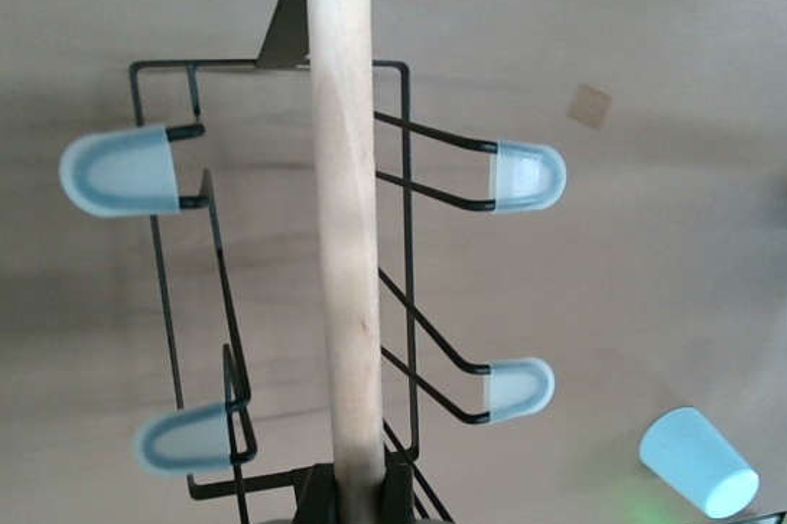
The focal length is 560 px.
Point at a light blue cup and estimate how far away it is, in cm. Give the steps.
Location: (683, 448)
Edge pixels: (675, 488), (724, 439)
Apparent size = √((724 - 675)² + (488 - 439)²) = 69 px
Physical size ≈ 6.4 cm
Distance = focal length · physical size / apparent size = 560 · 6.4 / 69 = 51.9 cm
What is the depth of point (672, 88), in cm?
39.3
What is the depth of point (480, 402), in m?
0.459
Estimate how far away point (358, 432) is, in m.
0.137
